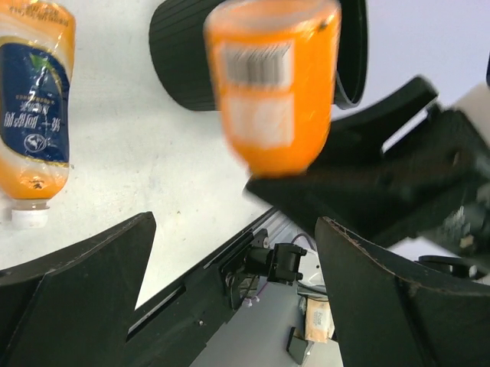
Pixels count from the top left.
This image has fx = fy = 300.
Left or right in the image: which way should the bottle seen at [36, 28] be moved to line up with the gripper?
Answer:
right
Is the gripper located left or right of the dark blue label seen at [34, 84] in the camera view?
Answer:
right
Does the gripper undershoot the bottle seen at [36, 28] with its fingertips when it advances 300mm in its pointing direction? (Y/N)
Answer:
N
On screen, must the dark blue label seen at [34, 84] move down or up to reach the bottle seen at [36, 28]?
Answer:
up
